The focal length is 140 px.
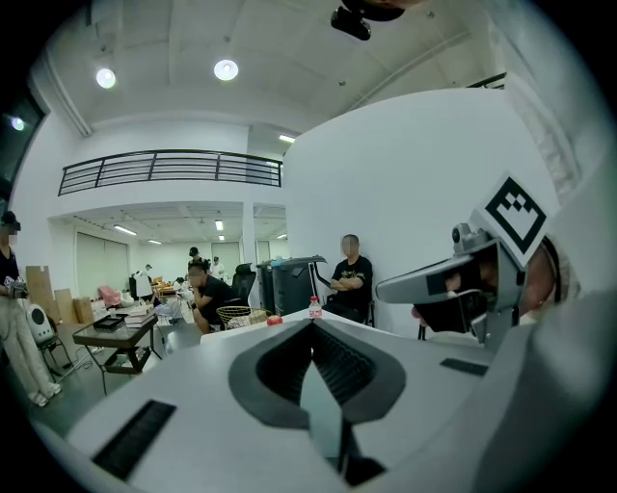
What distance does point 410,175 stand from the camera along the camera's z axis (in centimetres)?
110.1

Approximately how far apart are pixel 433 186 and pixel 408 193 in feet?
0.767

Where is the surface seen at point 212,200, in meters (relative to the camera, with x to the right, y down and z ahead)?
(-1.952, -0.942, 2.560)

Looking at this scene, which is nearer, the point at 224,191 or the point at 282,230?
the point at 224,191

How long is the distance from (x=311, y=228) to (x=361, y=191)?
1.079 metres

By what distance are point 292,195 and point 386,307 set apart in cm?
263.0

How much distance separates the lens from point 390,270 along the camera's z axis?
1.329 m

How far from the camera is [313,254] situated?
2.405 metres

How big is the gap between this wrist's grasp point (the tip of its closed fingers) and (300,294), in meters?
1.545

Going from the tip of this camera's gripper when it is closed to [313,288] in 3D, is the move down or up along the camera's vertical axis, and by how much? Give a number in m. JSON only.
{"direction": "down", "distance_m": 0.432}

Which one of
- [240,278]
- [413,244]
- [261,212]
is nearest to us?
[413,244]

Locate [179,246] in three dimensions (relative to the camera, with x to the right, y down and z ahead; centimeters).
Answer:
(-561.2, -4.5, 509.9)

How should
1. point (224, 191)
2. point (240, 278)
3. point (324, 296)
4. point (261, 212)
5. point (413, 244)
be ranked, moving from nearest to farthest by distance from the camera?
point (413, 244)
point (324, 296)
point (240, 278)
point (224, 191)
point (261, 212)

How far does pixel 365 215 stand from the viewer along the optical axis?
1.548m

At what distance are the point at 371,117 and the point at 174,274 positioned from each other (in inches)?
309.43

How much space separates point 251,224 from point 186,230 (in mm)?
3535

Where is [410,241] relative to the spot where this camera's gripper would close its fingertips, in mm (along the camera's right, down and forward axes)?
(914, -107, 1056)

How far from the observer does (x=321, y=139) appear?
6.835 feet

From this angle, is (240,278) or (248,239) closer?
(240,278)

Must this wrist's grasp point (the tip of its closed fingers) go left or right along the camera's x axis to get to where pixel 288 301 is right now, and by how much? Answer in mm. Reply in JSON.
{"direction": "left", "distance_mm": 234}

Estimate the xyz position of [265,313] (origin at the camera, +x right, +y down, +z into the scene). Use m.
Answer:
(-0.419, 0.646, 1.305)

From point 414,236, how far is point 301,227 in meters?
1.938

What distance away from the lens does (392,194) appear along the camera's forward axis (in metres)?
1.266

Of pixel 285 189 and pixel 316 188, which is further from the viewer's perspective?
pixel 285 189

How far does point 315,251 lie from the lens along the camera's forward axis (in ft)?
7.743

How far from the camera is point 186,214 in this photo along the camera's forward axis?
10.171ft

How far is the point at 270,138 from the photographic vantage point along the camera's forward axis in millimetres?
4457
